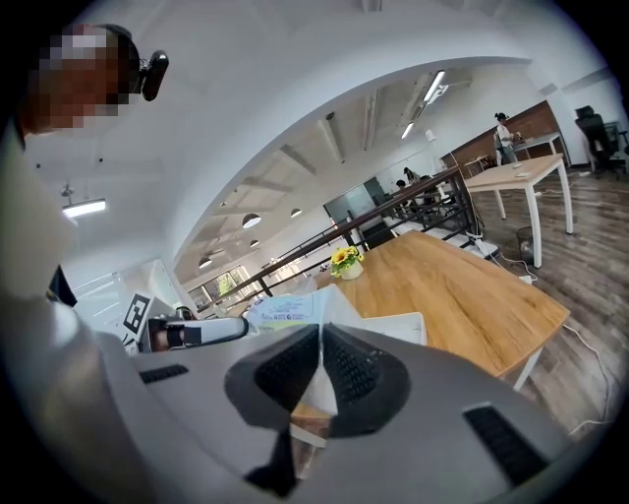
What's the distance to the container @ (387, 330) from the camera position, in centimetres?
31.8 centimetres.
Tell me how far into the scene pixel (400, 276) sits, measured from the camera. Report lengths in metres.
0.546 metres.
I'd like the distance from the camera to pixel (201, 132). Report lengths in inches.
57.8 inches.
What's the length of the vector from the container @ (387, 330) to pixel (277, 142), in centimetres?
181.2 centimetres.
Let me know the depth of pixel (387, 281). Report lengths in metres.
0.570 metres.
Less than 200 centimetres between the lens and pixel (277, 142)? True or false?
True.
